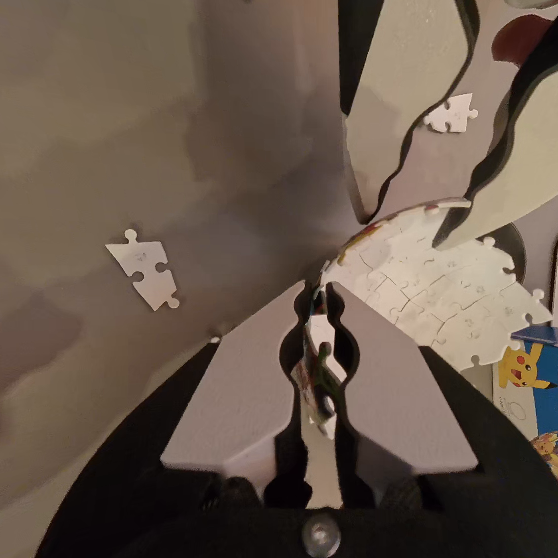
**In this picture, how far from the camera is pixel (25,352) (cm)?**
17.8cm

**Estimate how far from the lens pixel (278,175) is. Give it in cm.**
20.5cm

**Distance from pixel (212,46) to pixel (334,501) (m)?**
0.293m

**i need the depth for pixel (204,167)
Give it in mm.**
197mm

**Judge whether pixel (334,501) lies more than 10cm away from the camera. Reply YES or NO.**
YES

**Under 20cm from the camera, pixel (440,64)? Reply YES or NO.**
YES

